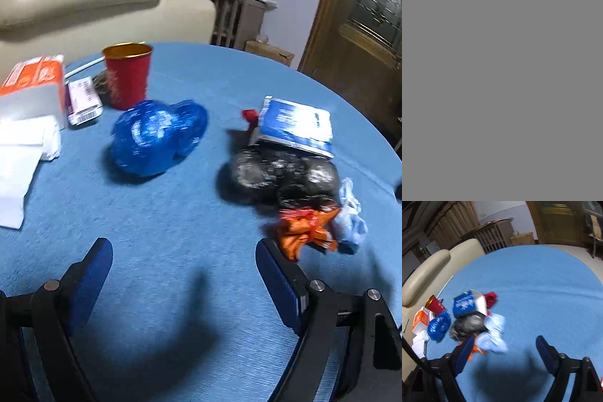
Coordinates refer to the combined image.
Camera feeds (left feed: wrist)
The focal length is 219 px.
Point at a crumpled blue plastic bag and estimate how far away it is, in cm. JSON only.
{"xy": [158, 142], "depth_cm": 17.7}
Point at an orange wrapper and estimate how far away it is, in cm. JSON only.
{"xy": [304, 227], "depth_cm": 16.1}
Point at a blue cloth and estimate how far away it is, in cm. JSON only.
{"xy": [169, 209], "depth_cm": 19.1}
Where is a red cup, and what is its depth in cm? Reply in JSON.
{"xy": [128, 76], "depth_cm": 24.1}
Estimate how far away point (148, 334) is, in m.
0.12
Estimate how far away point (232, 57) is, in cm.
52.7
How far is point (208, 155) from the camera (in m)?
0.24
